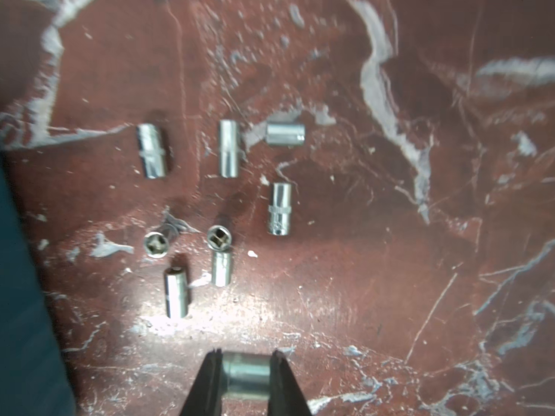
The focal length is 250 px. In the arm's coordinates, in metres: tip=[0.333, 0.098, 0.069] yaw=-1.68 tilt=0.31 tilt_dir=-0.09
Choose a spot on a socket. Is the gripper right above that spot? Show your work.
Socket: pixel (247, 375)
Where the gripper would land: (244, 363)
Offset right in the picture ≈ 0.002 m
Offset up in the picture ≈ 0.000 m
Picture right, in the arm's axes = (cos(yaw), sin(yaw)) = (cos(-1.68), sin(-1.68)) = (-0.109, -0.994)
Picture up, in the arm's axes = (-sin(yaw), cos(yaw)) = (0.994, -0.109)
Move = offset right * picture right + offset up * picture up = 0.002 * (-0.109, -0.994) + 0.000 * (0.994, -0.109) = (0.000, -0.002) m
Target = tip + move = (0.333, 0.098) + (0.000, -0.002) = (0.333, 0.096) m
Length of the move = sqrt(0.000^2 + (-0.002)^2) = 0.002 m
Lined up (within 0.02 m)? 0.002 < 0.02, so yes
